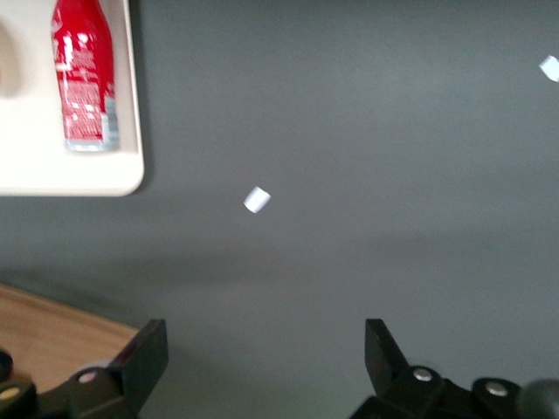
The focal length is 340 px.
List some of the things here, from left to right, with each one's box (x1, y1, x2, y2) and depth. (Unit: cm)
1. white tray: [0, 0, 144, 196], 38.2 cm
2. brown wooden board: [0, 285, 137, 393], 37.2 cm
3. red bottle: [52, 0, 119, 151], 31.2 cm
4. white paper piece: [244, 186, 271, 213], 40.8 cm

